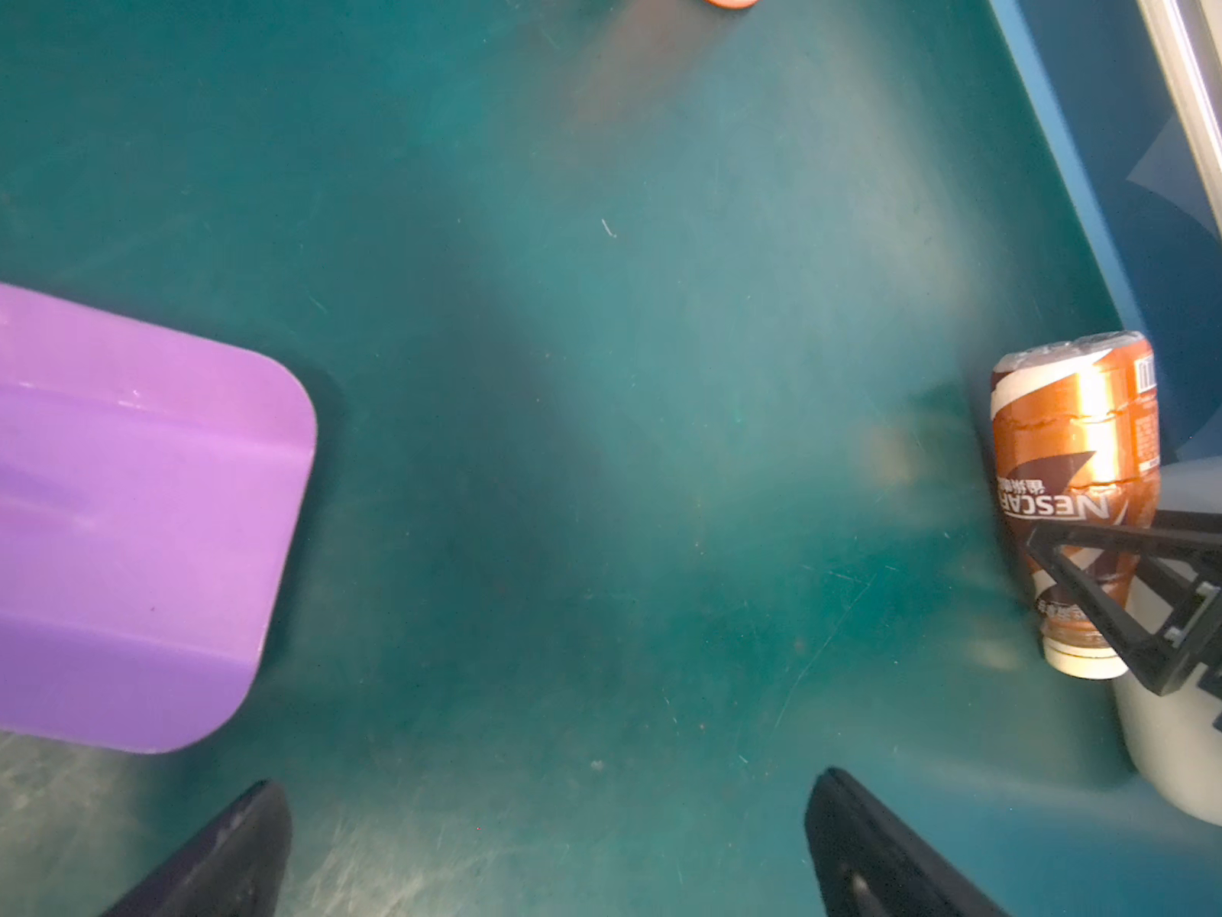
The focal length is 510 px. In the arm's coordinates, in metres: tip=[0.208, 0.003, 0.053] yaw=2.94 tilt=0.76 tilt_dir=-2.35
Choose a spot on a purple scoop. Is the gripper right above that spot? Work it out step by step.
Purple scoop: at (58, 509)
Going straight down, the gripper lands at: (460, 731)
Offset right in the image ≈ -0.085 m
Offset up in the image ≈ 0.050 m
Image right, in the arm's axes = (cos(yaw), sin(yaw)) = (cos(2.94), sin(2.94)) = (-0.980, 0.200)
Image up, in the arm's axes = (-sin(yaw), cos(yaw)) = (-0.200, -0.980)
Move = offset right * image right + offset up * image up = -0.085 * (-0.980, 0.200) + 0.050 * (-0.200, -0.980) = (0.073, -0.066) m
Target = tip + move = (0.208, 0.003) + (0.073, -0.066) = (0.281, -0.063) m
Distance to move = sqrt(0.073^2 + (-0.066)^2) = 0.098 m
Lined up (within 0.02 m)? 0.098 >= 0.02, so no
